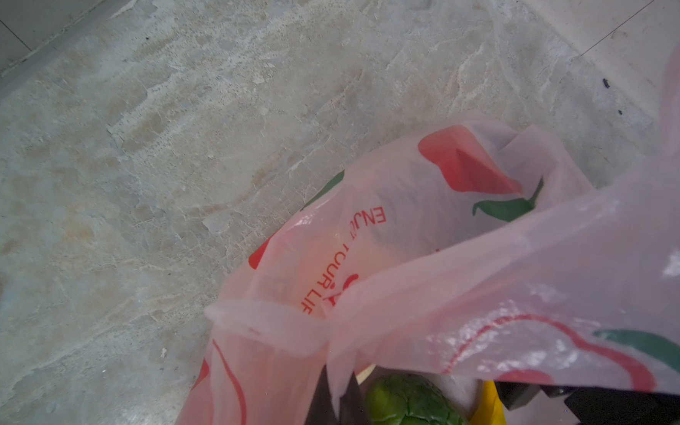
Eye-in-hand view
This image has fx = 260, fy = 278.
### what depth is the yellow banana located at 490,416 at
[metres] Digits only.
0.180

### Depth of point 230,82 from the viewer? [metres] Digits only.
0.197

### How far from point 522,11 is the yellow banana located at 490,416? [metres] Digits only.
0.378

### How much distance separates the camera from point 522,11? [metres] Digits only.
0.303

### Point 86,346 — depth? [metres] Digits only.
0.138

